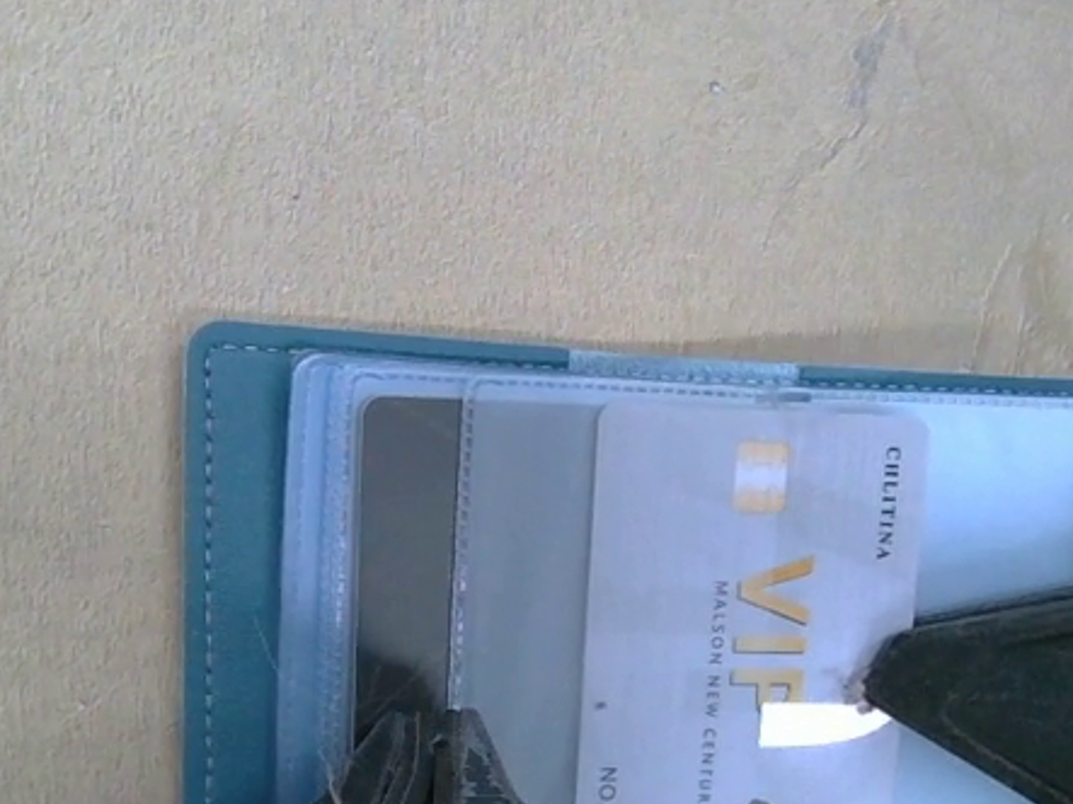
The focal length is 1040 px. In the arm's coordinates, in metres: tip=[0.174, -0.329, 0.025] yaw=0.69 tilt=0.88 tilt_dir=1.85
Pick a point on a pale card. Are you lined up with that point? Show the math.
Pale card: at (754, 563)
Going straight down, the gripper lands at: (393, 716)
Gap right in the picture ≈ 0.050 m
Gap up in the picture ≈ 0.024 m
Picture right, in the arm's axes = (cos(yaw), sin(yaw)) = (cos(0.69), sin(0.69)) = (0.771, 0.637)
Picture up, in the arm's axes = (-sin(yaw), cos(yaw)) = (-0.637, 0.771)
Move = gap right × picture right + gap up × picture up = 0.050 × (0.771, 0.637) + 0.024 × (-0.637, 0.771) = (0.023, 0.050) m
Target = tip + move = (0.174, -0.329) + (0.023, 0.050) = (0.197, -0.279) m
Distance to move = √(0.023² + 0.050²) = 0.055 m
Lined up (within 0.02 m)? 0.055 ≥ 0.02, so no
